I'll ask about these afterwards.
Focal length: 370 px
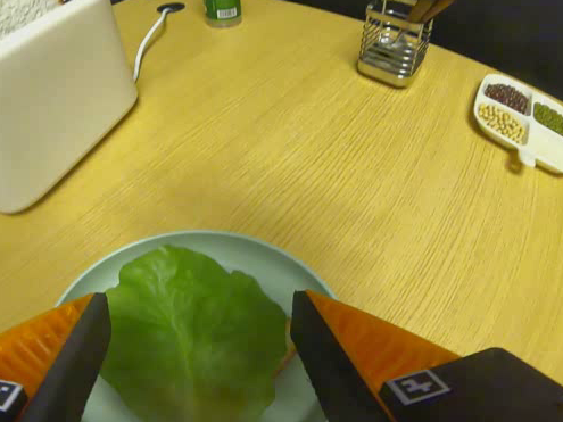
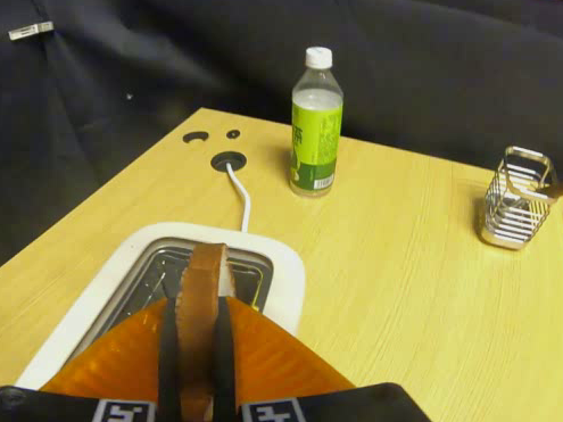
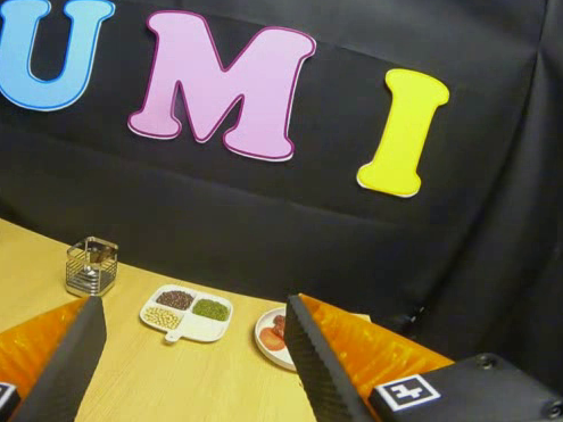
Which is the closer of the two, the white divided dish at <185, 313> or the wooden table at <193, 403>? The wooden table
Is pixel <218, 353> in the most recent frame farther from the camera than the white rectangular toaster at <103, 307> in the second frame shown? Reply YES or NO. YES
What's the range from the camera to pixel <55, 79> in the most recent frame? 67.0 centimetres
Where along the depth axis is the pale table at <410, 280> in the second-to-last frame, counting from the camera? 40.4 centimetres
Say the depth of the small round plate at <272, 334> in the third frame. 62.3 centimetres
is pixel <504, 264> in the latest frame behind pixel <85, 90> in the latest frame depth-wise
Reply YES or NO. YES
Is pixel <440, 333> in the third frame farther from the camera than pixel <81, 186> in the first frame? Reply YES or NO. YES
